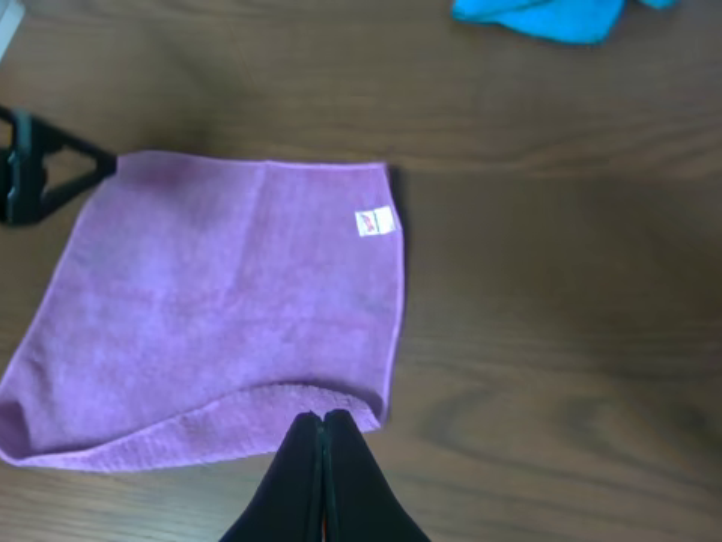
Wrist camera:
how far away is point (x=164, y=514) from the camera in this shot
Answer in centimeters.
It's 33.8 centimeters away.

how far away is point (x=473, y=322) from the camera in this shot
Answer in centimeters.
It's 37.9 centimeters away.

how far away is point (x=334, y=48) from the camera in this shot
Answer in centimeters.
It's 50.0 centimeters away.

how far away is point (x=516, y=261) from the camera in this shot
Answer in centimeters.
It's 39.6 centimeters away.

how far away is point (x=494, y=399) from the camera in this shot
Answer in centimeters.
It's 35.6 centimeters away.

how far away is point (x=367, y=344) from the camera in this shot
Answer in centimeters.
It's 37.7 centimeters away.

